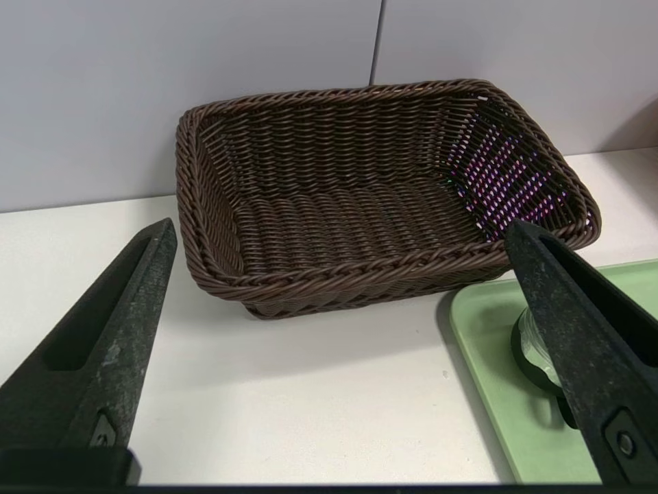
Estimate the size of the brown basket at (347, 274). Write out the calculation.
Real size ≈ 29.9 cm
Edges: (180, 219), (567, 164)
Size in the image = √((567 − 180)² + (219 − 164)²) = 391 px
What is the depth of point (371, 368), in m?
0.343
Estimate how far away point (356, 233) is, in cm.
41.6
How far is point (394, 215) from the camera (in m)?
0.430
